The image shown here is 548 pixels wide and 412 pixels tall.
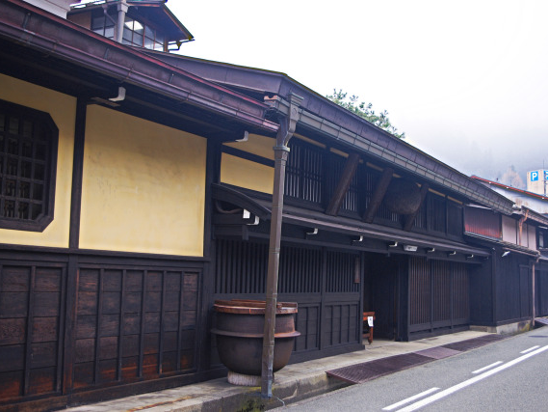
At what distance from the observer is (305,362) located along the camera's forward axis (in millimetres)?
11486

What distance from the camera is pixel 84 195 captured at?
7.37 meters

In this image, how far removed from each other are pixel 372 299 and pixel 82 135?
1175 centimetres

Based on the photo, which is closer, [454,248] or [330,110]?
[330,110]

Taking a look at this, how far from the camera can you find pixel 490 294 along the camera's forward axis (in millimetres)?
20929

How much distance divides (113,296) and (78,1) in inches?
384

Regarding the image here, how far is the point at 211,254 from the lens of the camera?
9340mm

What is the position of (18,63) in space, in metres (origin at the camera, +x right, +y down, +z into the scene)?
(-2.76, -1.54, 6.20)

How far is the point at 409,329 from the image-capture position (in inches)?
647

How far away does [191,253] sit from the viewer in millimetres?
8984

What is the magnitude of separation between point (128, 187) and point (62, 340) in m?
2.23

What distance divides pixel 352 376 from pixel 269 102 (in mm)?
5150

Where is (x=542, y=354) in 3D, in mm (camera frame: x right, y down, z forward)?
(6584, 3634, 13881)

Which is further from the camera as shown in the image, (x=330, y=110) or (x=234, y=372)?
(x=330, y=110)

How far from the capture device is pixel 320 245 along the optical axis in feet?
39.2

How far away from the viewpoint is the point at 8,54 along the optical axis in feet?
19.6

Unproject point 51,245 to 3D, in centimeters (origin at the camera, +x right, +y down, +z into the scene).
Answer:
(-269, 48, 691)

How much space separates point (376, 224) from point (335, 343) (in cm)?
357

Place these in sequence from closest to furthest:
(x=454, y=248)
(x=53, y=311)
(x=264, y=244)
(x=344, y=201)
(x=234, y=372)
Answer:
(x=53, y=311) → (x=234, y=372) → (x=264, y=244) → (x=344, y=201) → (x=454, y=248)

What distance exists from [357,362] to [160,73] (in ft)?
24.8

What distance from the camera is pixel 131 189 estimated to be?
8070mm

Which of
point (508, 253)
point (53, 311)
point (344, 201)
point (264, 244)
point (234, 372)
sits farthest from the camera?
point (508, 253)

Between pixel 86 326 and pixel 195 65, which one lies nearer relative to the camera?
pixel 86 326
